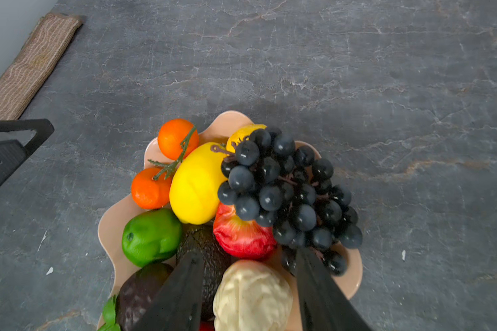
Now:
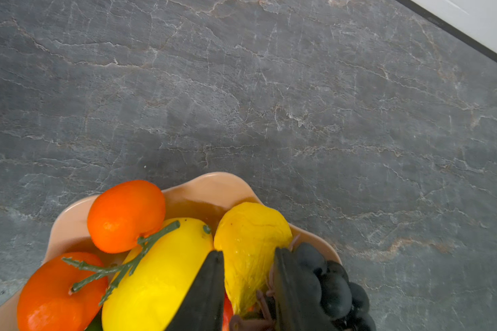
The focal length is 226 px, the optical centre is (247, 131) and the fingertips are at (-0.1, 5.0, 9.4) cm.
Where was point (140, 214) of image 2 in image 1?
[181, 131]
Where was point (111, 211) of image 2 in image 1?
[167, 129]
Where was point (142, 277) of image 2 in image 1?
[185, 164]
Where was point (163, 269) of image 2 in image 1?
[195, 159]
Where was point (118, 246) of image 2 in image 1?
[173, 150]
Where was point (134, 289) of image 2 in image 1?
[182, 171]
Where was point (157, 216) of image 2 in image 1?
[190, 134]
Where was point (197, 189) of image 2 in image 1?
[217, 126]
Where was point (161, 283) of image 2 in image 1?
[195, 166]
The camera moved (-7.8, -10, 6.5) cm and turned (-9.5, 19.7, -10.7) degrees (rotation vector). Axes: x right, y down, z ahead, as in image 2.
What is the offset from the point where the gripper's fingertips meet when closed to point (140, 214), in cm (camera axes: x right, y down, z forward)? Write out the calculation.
In image 1: (181, 131)
Lens distortion: small
Corrected for the turn = (181, 131) rotated by (9.5, -19.7, 10.7) degrees = (86, 66)
Parallax in y = 66 - 214 = -148 px
Pixels from centre = 66 - 131 = -65 px
Depth = (focal length * move down - pixels from centre * move ahead) / parallax = (226 * (-10) - (-65) * 6.5) / (-148) = (-2260 - (-422.5)) / (-148) = -1837.5 / (-148) = 12.4 cm
Right of the camera ~ -5.9 cm
Down from the camera ~ 4.3 cm
Offset = (right, down, depth) - fingertips = (-5.9, 4.3, 12.4) - (-0.1, 5.0, 9.4) = (-5.8, -0.7, 3.0) cm
Between the fingers? no
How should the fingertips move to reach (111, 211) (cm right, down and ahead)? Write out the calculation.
In image 1: (167, 129)
Lens distortion: small
Corrected for the turn = (167, 129) rotated by (9.5, -19.7, 10.7) degrees = (66, 59)
Parallax in y = 59 - 211 = -152 px
Pixels from centre = 59 - 131 = -72 px
Depth = (focal length * move down - pixels from centre * move ahead) / parallax = (226 * (-10) - (-72) * 6.5) / (-152) = (-2260 - (-468)) / (-152) = -1792 / (-152) = 11.8 cm
Right of the camera ~ -7.1 cm
Down from the camera ~ 3.9 cm
Offset = (right, down, depth) - fingertips = (-7.1, 3.9, 11.8) - (-0.1, 5.0, 9.4) = (-7.0, -1.1, 2.4) cm
Between the fingers? no
